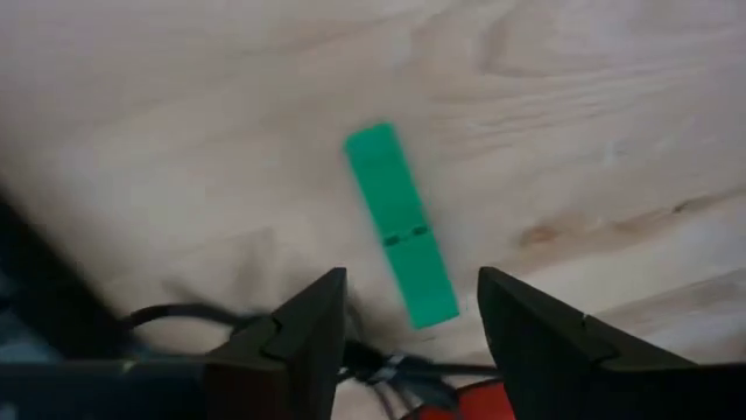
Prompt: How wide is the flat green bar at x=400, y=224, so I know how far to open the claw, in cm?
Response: ~1.8 centimeters

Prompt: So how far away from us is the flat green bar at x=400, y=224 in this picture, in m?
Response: ~0.131 meters

